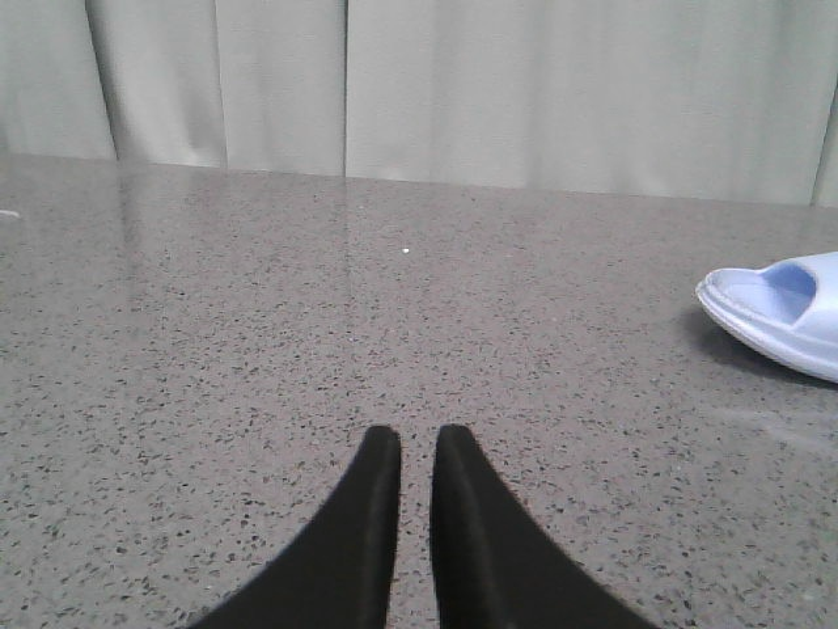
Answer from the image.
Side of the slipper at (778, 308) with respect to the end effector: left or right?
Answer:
Right
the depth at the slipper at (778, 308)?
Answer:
333 mm
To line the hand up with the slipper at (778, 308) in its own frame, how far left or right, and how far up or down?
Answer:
186 mm right and 54 mm down
